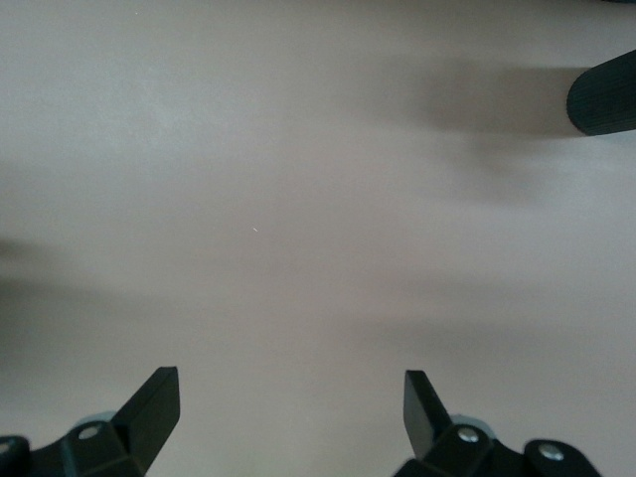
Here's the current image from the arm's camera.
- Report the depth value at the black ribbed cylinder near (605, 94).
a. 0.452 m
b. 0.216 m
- a.
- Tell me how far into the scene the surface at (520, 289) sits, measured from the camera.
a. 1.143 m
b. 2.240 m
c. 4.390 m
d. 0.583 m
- d.
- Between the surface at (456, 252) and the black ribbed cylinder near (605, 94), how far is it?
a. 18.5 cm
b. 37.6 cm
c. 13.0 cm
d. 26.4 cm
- d.
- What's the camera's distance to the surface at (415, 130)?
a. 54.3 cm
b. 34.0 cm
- a.
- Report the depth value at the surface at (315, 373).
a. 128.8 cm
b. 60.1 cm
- b.
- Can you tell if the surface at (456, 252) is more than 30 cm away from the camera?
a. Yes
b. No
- a.
